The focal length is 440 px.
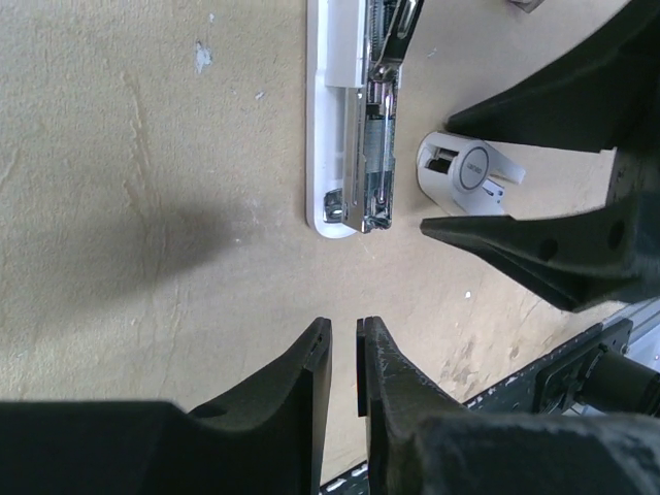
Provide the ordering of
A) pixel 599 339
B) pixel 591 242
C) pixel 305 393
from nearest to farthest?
pixel 305 393 < pixel 591 242 < pixel 599 339

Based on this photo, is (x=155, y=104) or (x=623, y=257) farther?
(x=155, y=104)

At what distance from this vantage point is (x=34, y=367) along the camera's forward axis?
0.151 m

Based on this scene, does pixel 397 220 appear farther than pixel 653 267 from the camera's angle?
Yes

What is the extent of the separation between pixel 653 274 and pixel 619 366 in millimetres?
393

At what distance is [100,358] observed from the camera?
0.162m

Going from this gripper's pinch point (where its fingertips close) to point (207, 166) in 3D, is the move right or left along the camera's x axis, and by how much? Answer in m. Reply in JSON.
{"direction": "left", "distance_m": 0.050}

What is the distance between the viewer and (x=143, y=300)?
16.4 centimetres

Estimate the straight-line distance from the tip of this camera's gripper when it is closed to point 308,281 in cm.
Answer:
5.9

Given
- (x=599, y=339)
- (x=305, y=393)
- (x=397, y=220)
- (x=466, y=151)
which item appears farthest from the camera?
(x=599, y=339)

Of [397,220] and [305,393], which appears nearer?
[305,393]

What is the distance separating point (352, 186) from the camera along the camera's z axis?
6.62 inches

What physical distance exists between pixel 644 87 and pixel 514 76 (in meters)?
0.102

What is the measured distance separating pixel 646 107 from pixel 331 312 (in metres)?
0.159

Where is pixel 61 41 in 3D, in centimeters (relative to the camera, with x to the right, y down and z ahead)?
(-7.2, -5.6, 12.8)

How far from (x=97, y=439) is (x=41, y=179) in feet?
0.413

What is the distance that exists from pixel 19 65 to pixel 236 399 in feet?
0.355

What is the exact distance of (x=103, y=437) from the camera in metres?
0.033

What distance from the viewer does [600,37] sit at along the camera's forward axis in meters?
0.147

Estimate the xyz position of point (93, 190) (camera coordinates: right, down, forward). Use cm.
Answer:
(-7.2, -1.8, 14.3)

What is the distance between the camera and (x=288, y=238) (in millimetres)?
190

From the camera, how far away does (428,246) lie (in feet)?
0.807

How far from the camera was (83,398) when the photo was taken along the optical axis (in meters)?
0.163

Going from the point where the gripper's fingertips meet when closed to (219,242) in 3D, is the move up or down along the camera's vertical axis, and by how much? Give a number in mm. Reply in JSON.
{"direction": "up", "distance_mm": 28}

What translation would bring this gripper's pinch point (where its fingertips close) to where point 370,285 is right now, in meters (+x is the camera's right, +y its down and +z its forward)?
(0.014, -0.007, 0.080)

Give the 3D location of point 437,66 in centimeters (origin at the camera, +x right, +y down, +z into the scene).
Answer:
(5.2, -8.6, 20.7)

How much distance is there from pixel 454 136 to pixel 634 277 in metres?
0.116
